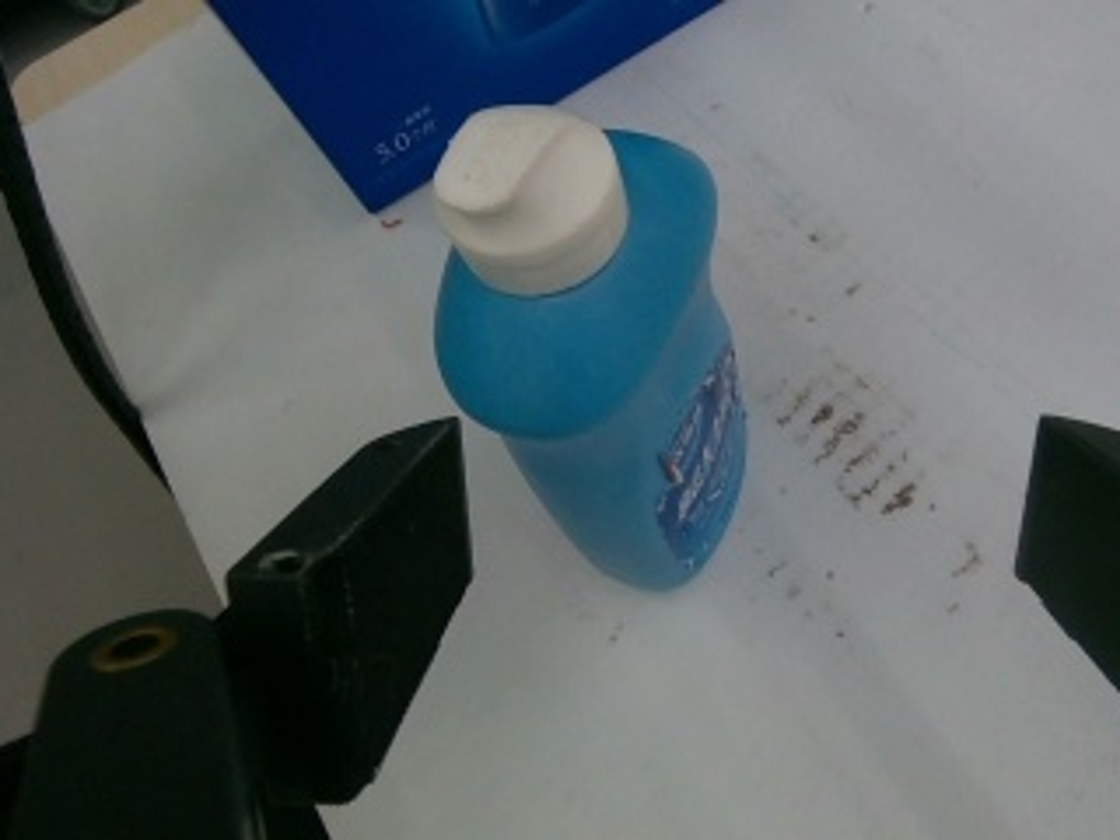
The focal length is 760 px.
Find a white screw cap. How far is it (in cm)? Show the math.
Position in the image: (530, 183)
Edges: (435, 199), (624, 199)
Size in the image = 624 - 435 = 189 px
Physical size: about 3.2 cm
Depth = focal length * physical size / size in the image = 760 * 3.2 / 189 = 12.9 cm
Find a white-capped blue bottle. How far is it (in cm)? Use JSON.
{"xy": [579, 327], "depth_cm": 14.1}
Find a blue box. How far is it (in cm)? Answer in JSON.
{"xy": [383, 68], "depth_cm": 32.2}
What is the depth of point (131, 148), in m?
0.421
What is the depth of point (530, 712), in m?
0.275
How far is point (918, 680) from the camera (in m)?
0.264
